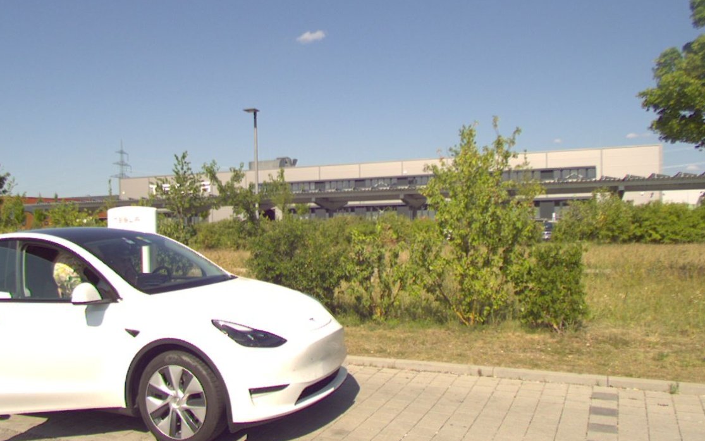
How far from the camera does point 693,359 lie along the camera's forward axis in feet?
23.8

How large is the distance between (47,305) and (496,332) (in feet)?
18.9

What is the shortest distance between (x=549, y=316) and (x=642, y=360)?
3.99 feet

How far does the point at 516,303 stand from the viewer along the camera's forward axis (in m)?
8.90

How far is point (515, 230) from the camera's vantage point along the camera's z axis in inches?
324

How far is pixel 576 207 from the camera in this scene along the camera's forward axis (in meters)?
28.6

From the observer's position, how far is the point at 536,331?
27.5 feet

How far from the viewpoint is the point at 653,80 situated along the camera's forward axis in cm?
1197

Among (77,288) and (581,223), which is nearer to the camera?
(77,288)

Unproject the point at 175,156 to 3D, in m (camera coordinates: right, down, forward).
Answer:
(-9.78, -3.41, 33.87)

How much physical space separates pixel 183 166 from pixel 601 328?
28396 millimetres

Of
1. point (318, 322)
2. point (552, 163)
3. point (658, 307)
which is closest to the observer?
point (318, 322)

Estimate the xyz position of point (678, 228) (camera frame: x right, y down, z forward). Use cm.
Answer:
(1210, 33, 2559)

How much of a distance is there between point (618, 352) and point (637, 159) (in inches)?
2490

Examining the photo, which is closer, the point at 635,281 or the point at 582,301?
the point at 582,301

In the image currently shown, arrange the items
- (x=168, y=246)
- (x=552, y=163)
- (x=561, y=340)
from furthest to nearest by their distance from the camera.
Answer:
(x=552, y=163), (x=561, y=340), (x=168, y=246)

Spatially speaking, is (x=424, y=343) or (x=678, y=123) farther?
(x=678, y=123)

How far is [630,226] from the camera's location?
87.0ft

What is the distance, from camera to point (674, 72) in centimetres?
1187

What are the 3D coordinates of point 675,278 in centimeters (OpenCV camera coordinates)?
(592, 106, 1260)

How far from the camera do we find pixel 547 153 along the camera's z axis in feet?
223

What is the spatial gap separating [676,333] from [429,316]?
301cm

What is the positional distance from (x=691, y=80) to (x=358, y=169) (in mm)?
63852
